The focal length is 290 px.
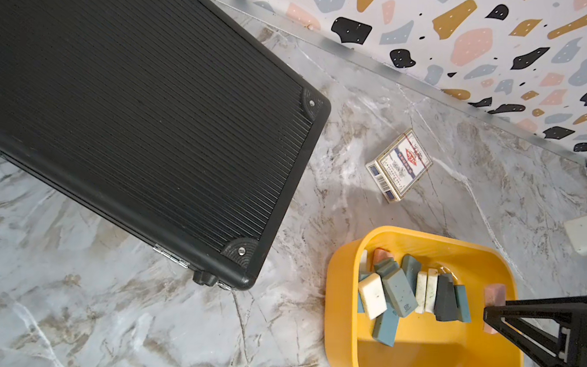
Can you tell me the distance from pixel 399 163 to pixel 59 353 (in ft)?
1.356

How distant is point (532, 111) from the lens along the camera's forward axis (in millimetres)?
608

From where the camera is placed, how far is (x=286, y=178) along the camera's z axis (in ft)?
0.890

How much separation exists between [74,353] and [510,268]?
595 millimetres

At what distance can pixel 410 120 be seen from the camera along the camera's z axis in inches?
18.58

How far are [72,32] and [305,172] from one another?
249 millimetres

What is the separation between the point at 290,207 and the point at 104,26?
230 millimetres

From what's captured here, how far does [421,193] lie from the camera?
44.5 cm

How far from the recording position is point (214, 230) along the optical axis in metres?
0.227

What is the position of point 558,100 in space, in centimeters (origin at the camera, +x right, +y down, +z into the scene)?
(43.4, -12.4, 58.0)

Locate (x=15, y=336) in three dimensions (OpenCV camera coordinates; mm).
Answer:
(-215, 110, 189)

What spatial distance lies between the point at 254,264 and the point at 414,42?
1.311 feet

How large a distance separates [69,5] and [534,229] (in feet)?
2.298

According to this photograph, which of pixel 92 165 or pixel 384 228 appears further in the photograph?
pixel 384 228

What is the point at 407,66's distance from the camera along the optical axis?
1.690 ft

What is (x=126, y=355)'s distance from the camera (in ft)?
0.722

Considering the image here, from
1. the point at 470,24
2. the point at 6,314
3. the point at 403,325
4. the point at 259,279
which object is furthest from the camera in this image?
the point at 470,24

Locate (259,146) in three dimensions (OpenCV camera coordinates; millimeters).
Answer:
(-32, -30, 266)

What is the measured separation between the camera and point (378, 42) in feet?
1.550

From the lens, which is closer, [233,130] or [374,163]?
[233,130]

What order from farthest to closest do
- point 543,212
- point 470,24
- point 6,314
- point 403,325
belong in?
point 543,212 → point 470,24 → point 403,325 → point 6,314

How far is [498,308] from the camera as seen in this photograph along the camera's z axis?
31.3 centimetres

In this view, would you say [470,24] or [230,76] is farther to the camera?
[470,24]
